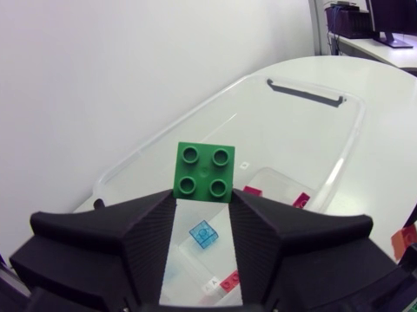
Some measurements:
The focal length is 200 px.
[request] The black handle seen at (x=319, y=98) and the green brick seen at (x=207, y=171): which is further from the camera?
[1] the black handle
[2] the green brick
[reply] [1] the black handle
[request] The spot at (x=206, y=240) and the spot at (x=263, y=131): which is further from the camera?
[1] the spot at (x=263, y=131)
[2] the spot at (x=206, y=240)
[reply] [1] the spot at (x=263, y=131)
[request] The spot at (x=93, y=30) and the spot at (x=166, y=274): which is further from the camera?
[1] the spot at (x=93, y=30)
[2] the spot at (x=166, y=274)
[reply] [1] the spot at (x=93, y=30)
[request] The spot at (x=224, y=280) and the spot at (x=319, y=203): which is further from the camera?
[1] the spot at (x=224, y=280)
[2] the spot at (x=319, y=203)
[reply] [1] the spot at (x=224, y=280)
[request] Between the green brick seen at (x=207, y=171) and the black handle seen at (x=319, y=98), how far is it?
[1] 80.6cm
[2] 20.7cm
[3] 40.8cm
[reply] [2] 20.7cm
